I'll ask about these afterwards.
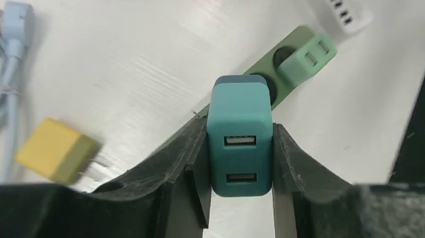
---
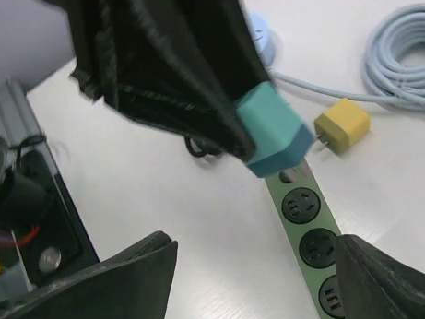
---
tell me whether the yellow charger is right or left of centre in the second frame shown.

right

